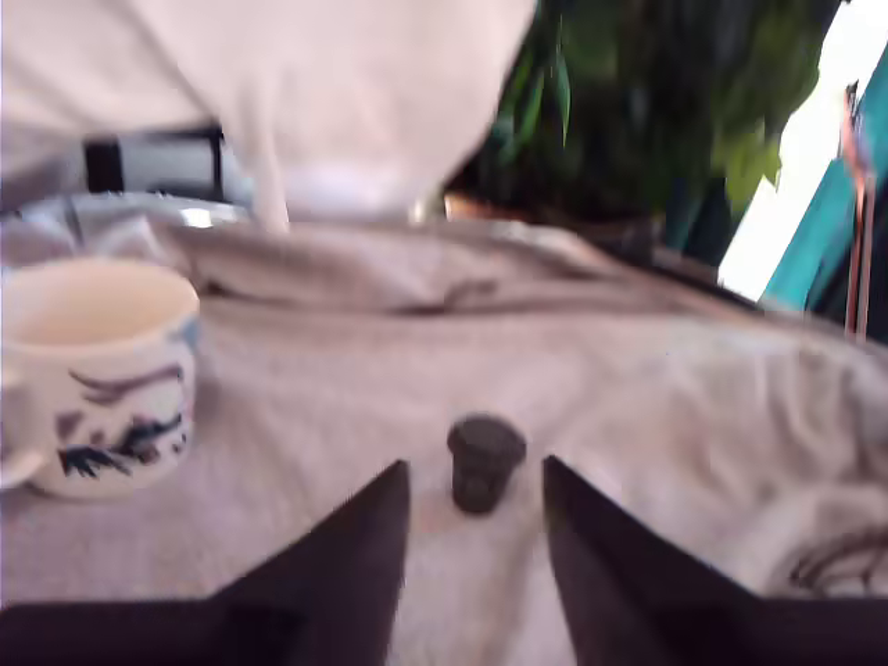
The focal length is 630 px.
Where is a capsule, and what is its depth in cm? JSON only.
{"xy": [484, 459], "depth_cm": 27.0}
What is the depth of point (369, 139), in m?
0.435
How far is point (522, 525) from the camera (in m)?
0.282
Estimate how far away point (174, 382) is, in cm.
25.7
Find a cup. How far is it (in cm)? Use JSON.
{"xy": [104, 366], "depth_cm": 23.1}
